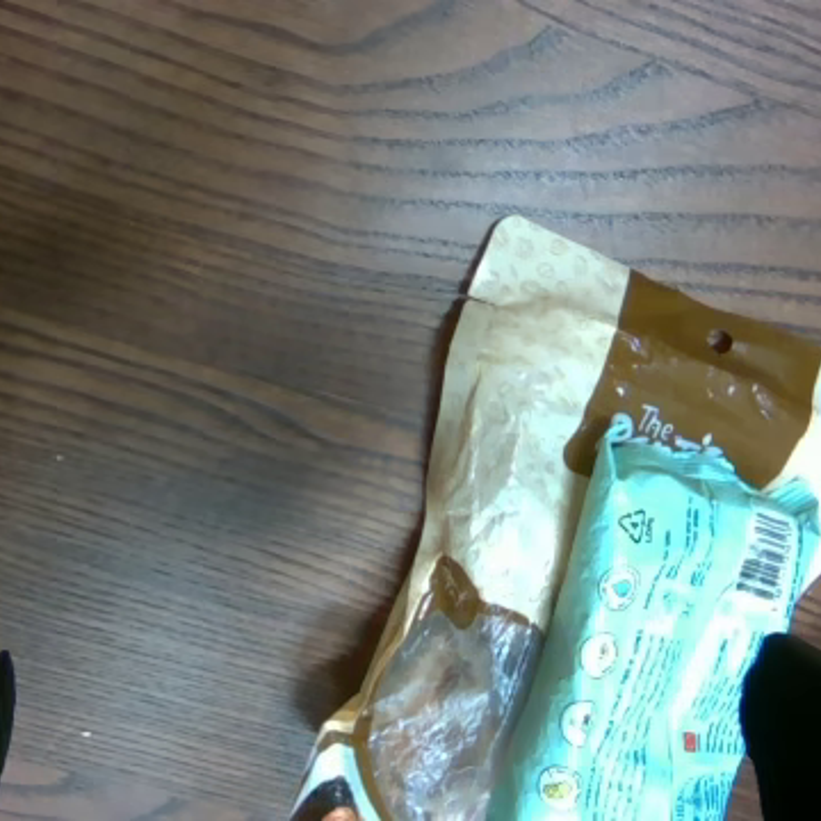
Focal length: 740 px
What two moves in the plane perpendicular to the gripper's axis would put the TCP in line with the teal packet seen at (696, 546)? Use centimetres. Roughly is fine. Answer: right 10 cm, down 5 cm
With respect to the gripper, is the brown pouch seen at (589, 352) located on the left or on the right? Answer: right
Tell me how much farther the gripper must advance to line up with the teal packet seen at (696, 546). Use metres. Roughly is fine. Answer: approx. 0.10 m
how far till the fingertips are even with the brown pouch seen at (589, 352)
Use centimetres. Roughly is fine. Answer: approx. 13 cm
